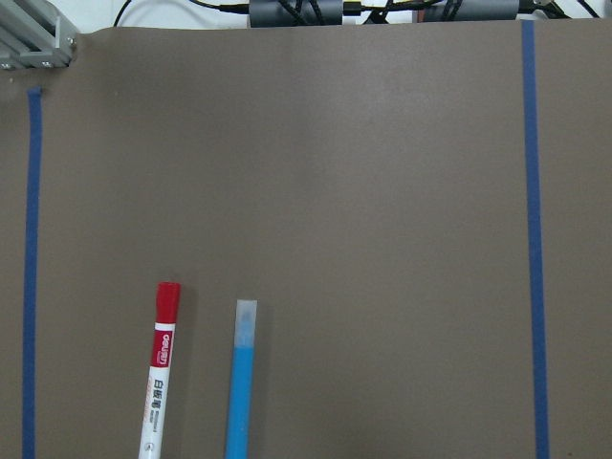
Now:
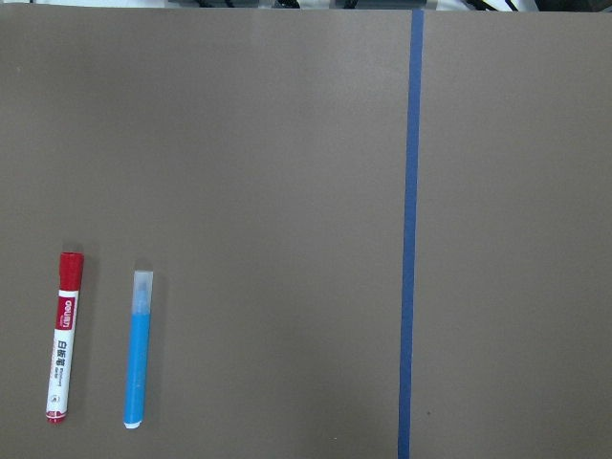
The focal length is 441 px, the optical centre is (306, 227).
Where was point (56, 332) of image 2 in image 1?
[152, 370]
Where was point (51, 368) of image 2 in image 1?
[145, 411]
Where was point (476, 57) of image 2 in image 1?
[592, 65]
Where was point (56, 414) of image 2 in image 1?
out of view
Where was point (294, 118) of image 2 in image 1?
[402, 133]
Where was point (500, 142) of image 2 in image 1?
out of view
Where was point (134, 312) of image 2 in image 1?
[237, 345]
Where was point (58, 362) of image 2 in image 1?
[154, 404]
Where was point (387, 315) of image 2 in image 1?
[516, 344]
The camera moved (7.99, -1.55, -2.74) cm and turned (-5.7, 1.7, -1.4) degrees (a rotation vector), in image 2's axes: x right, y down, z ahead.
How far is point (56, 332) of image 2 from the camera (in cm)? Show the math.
In image 1: (152, 370)
Lens distortion: small
Corrected for the turn = (152, 370) rotated by (5.7, -1.7, 1.4) degrees = (139, 320)
Parallax in x = 139 - 56 = 83 px
Pixels from centre = 139 - 306 = -167 px
Depth = (focal length * move right - pixels from centre * move ahead) / parallax = (441 * 7.99 - (-167) * (-2.74)) / 83 = (3523.59 - 457.58) / 83 = 3066.01 / 83 = 36.9 cm
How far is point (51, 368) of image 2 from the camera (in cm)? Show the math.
In image 1: (145, 411)
Lens distortion: small
Corrected for the turn = (145, 411) rotated by (5.7, -1.7, 1.4) degrees = (132, 359)
Parallax in x = 132 - 51 = 81 px
Pixels from centre = 132 - 306 = -174 px
Depth = (focal length * move right - pixels from centre * move ahead) / parallax = (441 * 7.99 - (-174) * (-2.74)) / 81 = (3523.59 - 476.76) / 81 = 3046.83 / 81 = 37.6 cm
